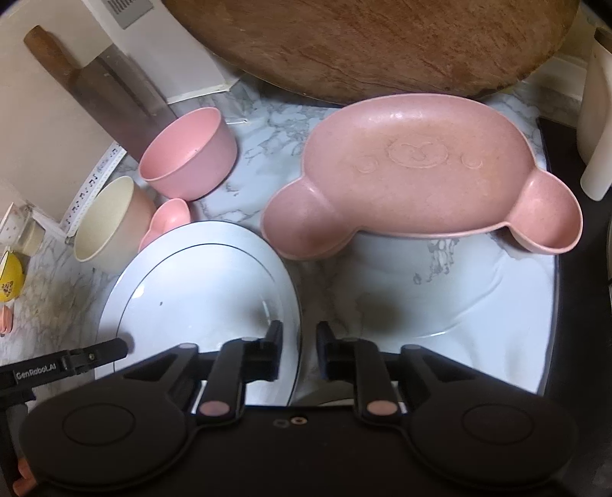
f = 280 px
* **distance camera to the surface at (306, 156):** 221 millimeters
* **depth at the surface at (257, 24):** 196 millimeters
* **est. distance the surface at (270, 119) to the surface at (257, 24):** 132 millimeters
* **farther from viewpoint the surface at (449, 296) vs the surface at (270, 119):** the surface at (270, 119)
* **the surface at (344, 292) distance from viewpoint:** 194 millimeters
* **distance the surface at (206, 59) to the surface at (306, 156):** 198 millimeters
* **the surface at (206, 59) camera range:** 263 millimeters
